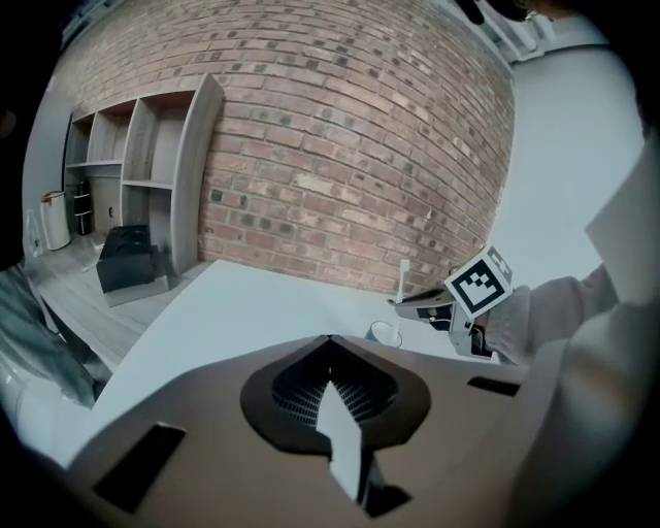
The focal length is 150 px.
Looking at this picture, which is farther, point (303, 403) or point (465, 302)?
point (465, 302)

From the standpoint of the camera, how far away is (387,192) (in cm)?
51.0

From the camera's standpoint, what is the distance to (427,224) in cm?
58.5

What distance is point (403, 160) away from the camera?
1.535 ft

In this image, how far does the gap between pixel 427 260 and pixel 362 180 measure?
472 millimetres

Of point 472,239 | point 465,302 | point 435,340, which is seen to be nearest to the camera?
point 465,302

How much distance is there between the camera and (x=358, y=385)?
69 mm

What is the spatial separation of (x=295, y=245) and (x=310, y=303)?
0.21m

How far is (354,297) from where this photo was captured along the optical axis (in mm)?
590

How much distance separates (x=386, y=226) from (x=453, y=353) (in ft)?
1.76

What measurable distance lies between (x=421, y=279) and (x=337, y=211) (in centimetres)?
53.3

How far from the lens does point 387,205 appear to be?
1.742 ft

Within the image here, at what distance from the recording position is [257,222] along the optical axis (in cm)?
49.0

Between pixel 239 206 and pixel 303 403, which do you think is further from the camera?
pixel 239 206

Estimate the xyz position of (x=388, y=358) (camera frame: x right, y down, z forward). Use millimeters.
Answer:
(29, 46, 66)

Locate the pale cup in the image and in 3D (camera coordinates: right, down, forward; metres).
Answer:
(385, 332), at (0.124, 0.154, 0.317)

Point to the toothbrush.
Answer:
[401, 276]

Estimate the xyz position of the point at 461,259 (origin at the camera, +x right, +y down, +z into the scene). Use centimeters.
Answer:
(72.0, -2.0, 69.9)

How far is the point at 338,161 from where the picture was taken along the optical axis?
1.469 feet

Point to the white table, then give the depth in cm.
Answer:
[236, 308], 35.8 cm
